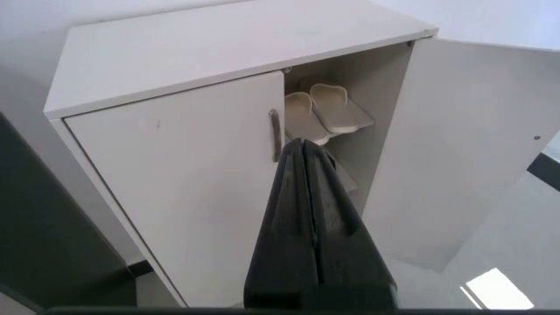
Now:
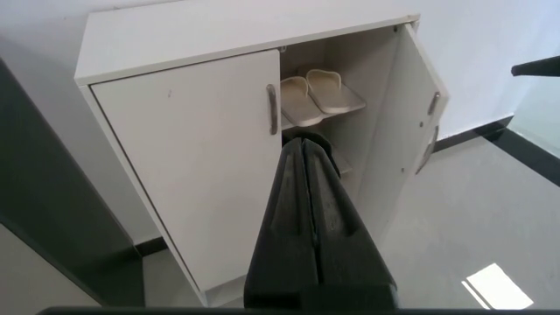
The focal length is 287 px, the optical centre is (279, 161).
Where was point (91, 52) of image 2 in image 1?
[68, 77]
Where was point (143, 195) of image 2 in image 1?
[132, 230]
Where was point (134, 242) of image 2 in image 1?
[126, 263]
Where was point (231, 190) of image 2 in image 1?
[229, 219]
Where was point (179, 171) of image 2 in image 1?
[172, 203]
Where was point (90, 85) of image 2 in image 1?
[64, 118]
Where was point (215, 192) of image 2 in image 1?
[212, 222]
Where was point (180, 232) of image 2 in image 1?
[174, 264]
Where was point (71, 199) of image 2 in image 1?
[54, 227]
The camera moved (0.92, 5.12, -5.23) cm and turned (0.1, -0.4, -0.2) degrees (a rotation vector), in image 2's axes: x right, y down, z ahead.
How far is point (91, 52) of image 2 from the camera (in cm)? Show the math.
In image 1: (68, 77)
Lens distortion: small
Without the rotation = (68, 77) rotated by (-0.1, 0.4, 0.2) degrees = (71, 77)
Disparity in y = 77 - 52 = 25 px
Pixels from centre = 77 - 161 = -84 px
Depth = (focal length * move down - pixels from centre * move ahead) / disparity = (287 * 5.12 - (-84) * (-5.23)) / 25 = (1469.44 - 439.32) / 25 = 1030.12 / 25 = 41.2 cm
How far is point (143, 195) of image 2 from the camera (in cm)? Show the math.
In image 1: (132, 230)
Lens distortion: small
Without the rotation = (132, 230) rotated by (-0.1, 0.4, 0.2) degrees = (134, 230)
Disparity in y = 230 - 195 = 35 px
Pixels from centre = 230 - 161 = 69 px
Depth = (focal length * move down - pixels from centre * move ahead) / disparity = (287 * 5.12 - 69 * (-5.23)) / 35 = (1469.44 - (-360.87)) / 35 = 1830.31 / 35 = 52.3 cm
